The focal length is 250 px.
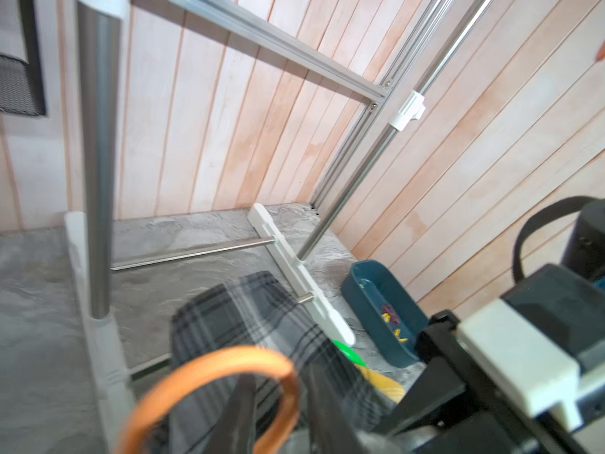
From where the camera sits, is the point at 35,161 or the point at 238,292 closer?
the point at 238,292

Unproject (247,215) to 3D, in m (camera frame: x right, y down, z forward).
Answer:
(-0.150, -0.027, 0.662)

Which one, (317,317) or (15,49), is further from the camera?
(317,317)

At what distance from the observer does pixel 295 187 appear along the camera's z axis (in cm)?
79.0

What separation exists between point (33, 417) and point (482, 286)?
844 millimetres

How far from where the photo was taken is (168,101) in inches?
16.03

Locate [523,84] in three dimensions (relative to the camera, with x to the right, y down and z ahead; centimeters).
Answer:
(45.4, -27.7, 57.5)

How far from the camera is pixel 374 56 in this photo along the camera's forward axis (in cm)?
63.5

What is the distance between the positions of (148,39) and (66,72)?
4.45 inches

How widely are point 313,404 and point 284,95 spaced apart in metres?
0.573

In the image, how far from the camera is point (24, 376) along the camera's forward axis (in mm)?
260

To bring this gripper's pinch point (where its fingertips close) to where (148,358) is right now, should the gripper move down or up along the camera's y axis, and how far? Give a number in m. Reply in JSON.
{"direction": "down", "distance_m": 0.119}

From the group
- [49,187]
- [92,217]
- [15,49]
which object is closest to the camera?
[92,217]

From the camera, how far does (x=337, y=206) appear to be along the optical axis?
0.475 metres

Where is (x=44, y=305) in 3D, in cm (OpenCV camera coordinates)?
(-35.1, 9.9, 31.3)

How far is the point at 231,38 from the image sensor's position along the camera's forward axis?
1.358ft

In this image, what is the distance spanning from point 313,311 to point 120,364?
33.9 cm

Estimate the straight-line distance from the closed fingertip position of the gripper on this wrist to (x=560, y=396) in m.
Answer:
0.098

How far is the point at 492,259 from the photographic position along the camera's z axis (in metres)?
0.646

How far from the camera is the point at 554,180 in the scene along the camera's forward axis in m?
0.567

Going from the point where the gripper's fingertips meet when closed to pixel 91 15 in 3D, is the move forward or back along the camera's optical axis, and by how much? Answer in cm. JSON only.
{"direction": "forward", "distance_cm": 3.4}

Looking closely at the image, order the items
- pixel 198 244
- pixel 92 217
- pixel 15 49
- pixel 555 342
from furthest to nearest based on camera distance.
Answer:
pixel 198 244
pixel 15 49
pixel 92 217
pixel 555 342

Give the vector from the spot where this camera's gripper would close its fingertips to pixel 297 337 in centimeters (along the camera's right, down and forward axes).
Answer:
(0.2, 4.9, 15.5)

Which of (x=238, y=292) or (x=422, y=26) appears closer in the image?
(x=238, y=292)

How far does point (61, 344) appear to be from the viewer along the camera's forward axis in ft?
0.975

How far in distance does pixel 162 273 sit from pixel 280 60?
0.434 m

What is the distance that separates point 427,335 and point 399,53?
70.9 cm
